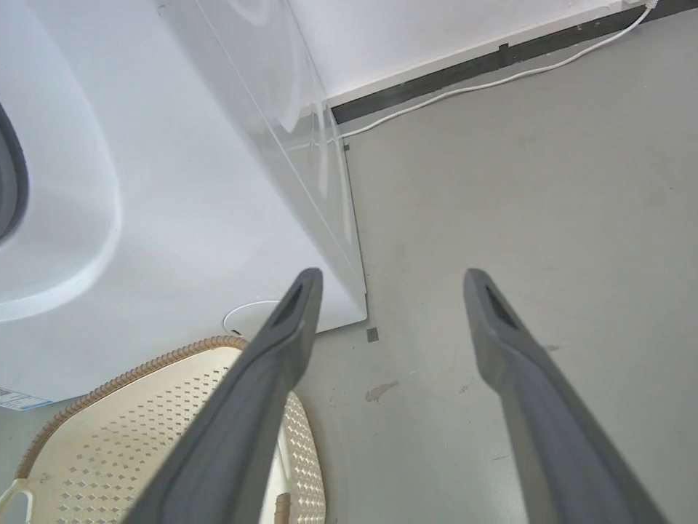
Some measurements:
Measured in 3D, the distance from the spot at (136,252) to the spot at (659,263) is 61 centimeters.
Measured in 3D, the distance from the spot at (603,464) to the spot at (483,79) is 86 centimeters.
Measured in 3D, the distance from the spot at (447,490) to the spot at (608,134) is 61 centimeters.
